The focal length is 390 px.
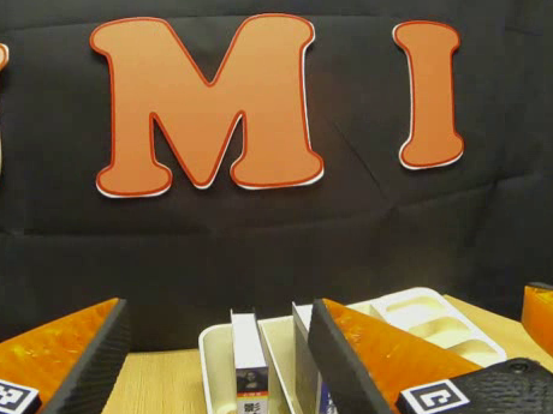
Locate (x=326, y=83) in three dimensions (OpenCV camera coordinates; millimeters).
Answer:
(92, -238, 629)

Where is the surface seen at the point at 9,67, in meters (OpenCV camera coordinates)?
(-0.457, -0.253, 0.499)

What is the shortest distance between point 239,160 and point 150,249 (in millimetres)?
230

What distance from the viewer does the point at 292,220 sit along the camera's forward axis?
67.8cm

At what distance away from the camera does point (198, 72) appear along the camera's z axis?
562 mm

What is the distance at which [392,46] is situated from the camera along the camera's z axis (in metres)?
0.641

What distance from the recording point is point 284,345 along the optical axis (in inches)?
21.83

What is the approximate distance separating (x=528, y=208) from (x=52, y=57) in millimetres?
1111

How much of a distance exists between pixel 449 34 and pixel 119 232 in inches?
30.48

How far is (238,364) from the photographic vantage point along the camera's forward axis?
0.359 meters

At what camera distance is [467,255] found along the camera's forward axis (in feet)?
2.693

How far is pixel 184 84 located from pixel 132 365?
620 millimetres

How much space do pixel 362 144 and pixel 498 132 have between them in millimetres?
368

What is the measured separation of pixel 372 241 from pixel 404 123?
261mm

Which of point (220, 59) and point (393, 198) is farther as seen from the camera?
point (393, 198)

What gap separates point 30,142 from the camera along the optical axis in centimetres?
54.2

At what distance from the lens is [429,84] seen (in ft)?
2.253

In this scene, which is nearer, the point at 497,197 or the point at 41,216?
the point at 41,216

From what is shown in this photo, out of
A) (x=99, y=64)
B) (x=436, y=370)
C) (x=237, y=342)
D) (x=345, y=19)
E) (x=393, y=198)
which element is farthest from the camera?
(x=393, y=198)

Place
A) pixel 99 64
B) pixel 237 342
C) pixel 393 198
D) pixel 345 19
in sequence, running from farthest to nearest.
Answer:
1. pixel 393 198
2. pixel 345 19
3. pixel 99 64
4. pixel 237 342

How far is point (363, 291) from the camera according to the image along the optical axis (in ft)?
2.477

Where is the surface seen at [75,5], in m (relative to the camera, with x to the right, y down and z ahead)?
(-0.335, -0.376, 0.494)

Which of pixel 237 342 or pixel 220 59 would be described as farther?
pixel 220 59
